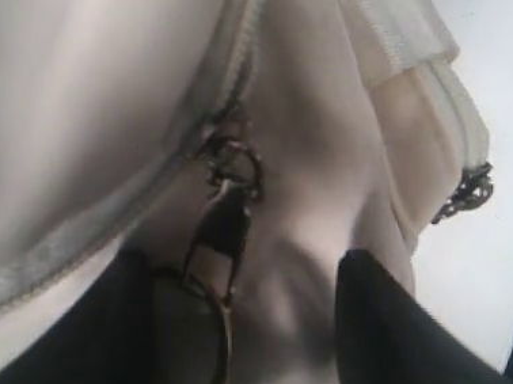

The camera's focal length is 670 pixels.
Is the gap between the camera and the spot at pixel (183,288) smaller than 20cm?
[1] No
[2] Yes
[2] Yes
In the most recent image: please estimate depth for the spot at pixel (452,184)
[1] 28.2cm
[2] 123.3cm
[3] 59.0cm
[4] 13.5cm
[4] 13.5cm
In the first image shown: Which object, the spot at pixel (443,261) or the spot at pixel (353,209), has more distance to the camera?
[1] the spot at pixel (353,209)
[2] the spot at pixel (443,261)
[2] the spot at pixel (443,261)
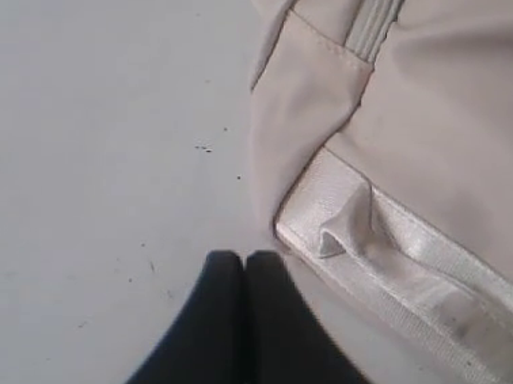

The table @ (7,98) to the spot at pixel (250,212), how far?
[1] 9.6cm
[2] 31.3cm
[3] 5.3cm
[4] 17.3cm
[4] 17.3cm
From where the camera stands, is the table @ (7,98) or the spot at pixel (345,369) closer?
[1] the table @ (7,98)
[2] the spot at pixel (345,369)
[2] the spot at pixel (345,369)
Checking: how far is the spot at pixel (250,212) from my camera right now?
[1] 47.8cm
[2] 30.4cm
[2] 30.4cm
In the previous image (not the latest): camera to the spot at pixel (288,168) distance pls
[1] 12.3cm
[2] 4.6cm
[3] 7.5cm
[1] 12.3cm
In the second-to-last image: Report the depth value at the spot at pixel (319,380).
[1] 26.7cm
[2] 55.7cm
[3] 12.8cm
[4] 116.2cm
[3] 12.8cm
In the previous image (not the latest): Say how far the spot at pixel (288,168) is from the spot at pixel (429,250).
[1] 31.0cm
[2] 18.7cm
[2] 18.7cm
